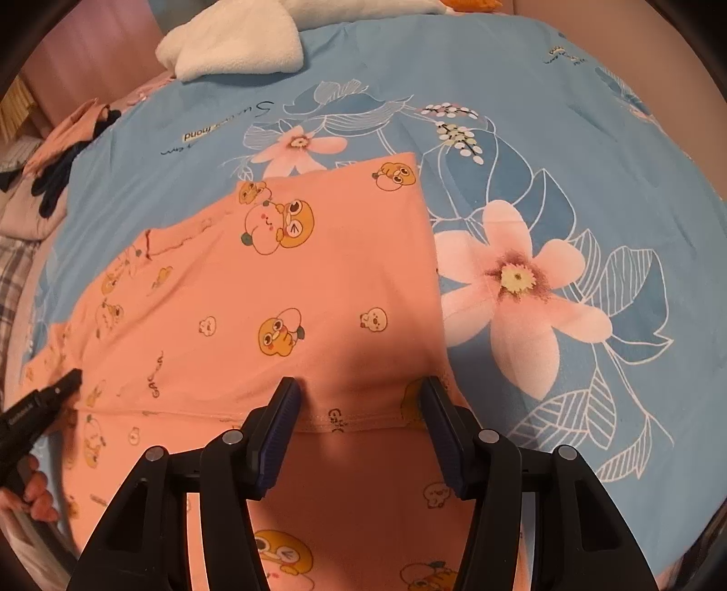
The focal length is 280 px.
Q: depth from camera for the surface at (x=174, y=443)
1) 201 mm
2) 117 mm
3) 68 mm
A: 2
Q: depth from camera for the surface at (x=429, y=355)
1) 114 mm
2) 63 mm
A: 1
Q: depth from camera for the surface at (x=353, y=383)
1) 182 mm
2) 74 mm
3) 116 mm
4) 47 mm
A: 3
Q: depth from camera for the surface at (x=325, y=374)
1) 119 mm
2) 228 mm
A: 1
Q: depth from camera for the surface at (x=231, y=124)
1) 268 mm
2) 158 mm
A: 1
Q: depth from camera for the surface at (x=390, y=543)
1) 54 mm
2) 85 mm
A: 2
